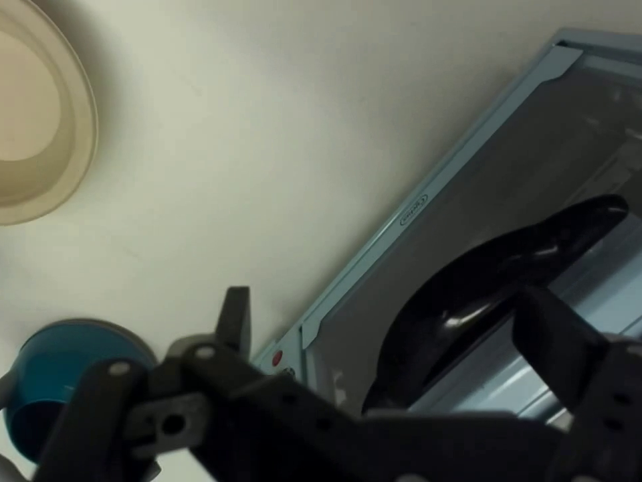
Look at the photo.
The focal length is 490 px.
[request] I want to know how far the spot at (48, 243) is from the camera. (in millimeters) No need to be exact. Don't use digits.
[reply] Three hundred sixty-three millimetres.
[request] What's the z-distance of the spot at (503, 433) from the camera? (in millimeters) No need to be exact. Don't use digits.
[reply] Ninety-four millimetres.
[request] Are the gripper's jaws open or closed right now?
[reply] The gripper is open, with its two fingers spread apart.
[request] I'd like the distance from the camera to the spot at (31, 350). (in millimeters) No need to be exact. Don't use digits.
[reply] Three hundred seventy-six millimetres.
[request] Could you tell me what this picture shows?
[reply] A black gripper is over a pale surface with a beige bowl, a teal cup-like object, and a blue-grey framed container or appliance with a glossy, dark, eggplant-shaped item at it.
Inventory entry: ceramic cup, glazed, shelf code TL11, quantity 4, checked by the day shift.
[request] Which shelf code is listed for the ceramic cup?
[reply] The listed shelf code is TL11.
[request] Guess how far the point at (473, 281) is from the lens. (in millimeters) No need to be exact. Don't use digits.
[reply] Two hundred millimetres.
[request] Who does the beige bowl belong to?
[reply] I can't tell from the photo who owns the bowl.
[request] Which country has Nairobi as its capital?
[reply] Nairobi is the capital of Kenya.
